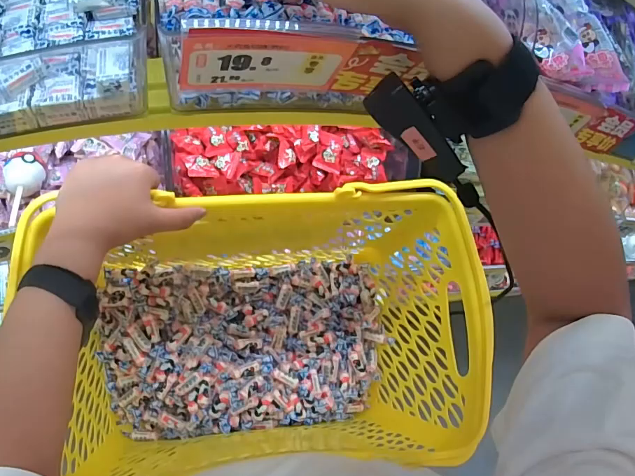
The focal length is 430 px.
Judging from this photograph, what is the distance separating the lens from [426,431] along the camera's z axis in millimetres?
485

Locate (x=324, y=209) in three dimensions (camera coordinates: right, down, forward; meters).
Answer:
(0.007, -0.030, 0.449)

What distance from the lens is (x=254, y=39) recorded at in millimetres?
220

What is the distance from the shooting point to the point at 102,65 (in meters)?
0.235

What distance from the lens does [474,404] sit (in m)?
0.442

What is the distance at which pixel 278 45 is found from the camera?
0.747ft

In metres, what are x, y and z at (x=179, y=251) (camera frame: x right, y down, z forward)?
(-0.159, 0.015, 0.479)

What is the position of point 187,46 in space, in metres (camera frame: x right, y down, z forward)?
(-0.064, -0.108, 0.212)

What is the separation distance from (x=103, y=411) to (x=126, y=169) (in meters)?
0.333

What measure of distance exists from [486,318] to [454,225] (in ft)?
0.360

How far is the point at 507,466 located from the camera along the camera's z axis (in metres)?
0.223

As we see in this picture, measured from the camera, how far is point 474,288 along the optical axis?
465 millimetres

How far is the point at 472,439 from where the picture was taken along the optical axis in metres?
0.419

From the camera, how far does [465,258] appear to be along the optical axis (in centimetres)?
47.1
